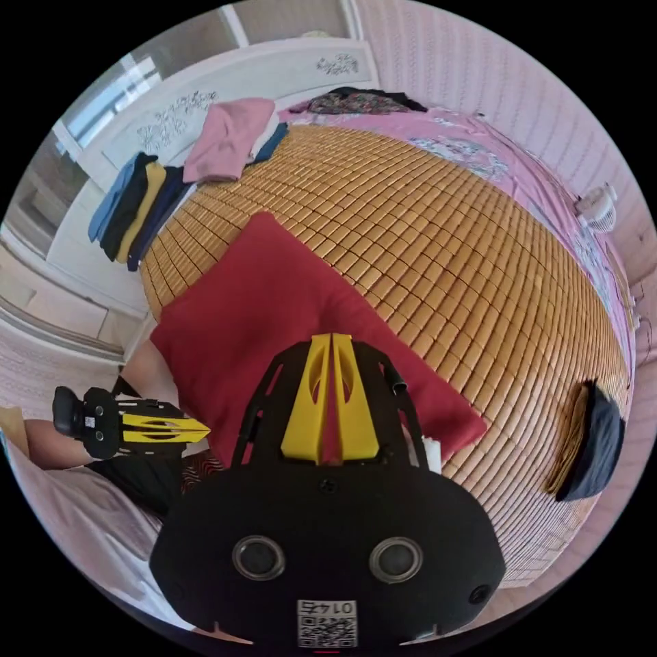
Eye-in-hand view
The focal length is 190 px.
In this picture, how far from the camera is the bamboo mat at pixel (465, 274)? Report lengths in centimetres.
28 cm
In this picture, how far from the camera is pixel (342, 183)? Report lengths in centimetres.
36 cm
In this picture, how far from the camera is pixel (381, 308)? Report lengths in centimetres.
28 cm
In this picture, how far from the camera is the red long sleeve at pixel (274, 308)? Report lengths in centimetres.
29 cm
